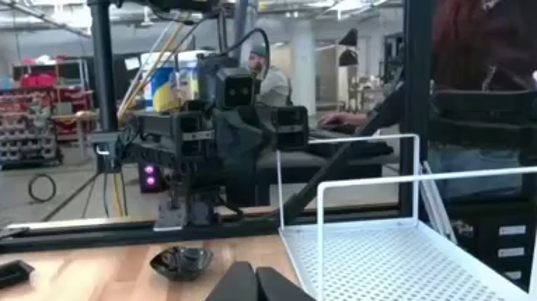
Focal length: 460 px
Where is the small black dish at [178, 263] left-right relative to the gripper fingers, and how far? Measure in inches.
2.3in to the left

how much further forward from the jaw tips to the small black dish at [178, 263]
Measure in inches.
15.6in

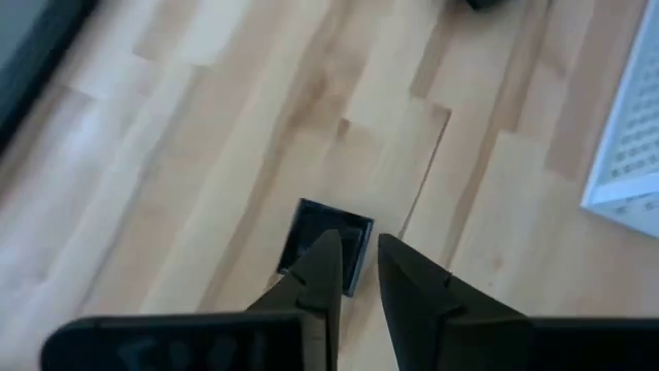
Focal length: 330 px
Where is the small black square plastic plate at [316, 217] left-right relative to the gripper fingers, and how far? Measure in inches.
0.9in to the left

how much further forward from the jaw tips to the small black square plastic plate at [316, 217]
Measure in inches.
5.9in

